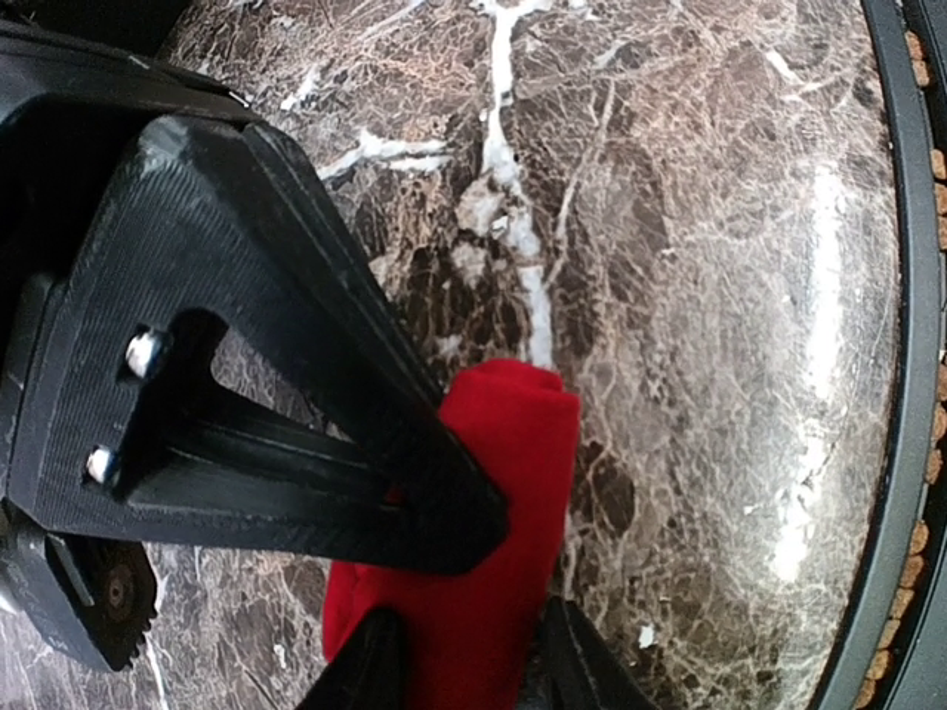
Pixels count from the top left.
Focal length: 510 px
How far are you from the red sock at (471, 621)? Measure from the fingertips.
0.004 metres
